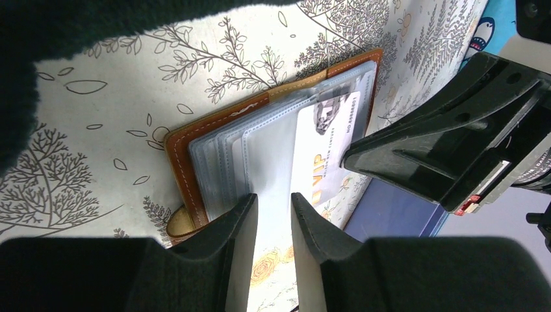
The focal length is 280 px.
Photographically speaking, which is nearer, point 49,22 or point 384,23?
point 49,22

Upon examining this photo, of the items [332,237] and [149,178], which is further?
[149,178]

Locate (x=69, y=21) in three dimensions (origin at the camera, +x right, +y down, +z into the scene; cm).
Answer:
(-5.9, -3.9, 7.9)

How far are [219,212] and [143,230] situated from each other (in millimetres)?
36

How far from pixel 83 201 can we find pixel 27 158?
0.024 metres

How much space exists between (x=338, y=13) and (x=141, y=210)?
144mm

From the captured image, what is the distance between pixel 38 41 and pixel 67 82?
0.013m

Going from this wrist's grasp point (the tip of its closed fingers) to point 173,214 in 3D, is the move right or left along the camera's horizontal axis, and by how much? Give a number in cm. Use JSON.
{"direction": "left", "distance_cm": 4.9}

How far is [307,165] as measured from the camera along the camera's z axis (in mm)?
182

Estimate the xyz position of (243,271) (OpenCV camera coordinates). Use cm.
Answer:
(-1.2, 4.2, 10.4)

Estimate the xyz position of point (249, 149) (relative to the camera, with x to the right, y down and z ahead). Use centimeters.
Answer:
(-1.3, -0.5, 13.8)

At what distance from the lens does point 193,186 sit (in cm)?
13.1

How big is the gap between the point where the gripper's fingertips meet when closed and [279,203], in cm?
3.6

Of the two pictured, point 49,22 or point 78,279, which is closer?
point 78,279

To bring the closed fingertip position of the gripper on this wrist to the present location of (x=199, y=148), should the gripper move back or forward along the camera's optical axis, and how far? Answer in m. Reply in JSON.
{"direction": "back", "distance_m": 0.028}

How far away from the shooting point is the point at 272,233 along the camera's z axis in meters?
0.207

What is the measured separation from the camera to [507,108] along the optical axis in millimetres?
169

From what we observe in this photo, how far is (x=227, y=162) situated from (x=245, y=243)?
0.135 ft

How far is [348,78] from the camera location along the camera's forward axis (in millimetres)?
170

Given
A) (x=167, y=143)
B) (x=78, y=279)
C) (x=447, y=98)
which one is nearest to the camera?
(x=78, y=279)

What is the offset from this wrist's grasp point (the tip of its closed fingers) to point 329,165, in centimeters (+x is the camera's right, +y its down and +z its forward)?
(4.0, -1.4, 5.3)

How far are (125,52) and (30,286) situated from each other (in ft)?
0.268

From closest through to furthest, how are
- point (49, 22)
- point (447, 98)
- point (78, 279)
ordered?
point (78, 279) → point (49, 22) → point (447, 98)

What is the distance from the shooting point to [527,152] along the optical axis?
0.563ft

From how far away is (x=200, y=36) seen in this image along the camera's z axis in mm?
107

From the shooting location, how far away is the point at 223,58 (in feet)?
0.387

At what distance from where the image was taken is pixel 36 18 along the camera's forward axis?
7.4 centimetres
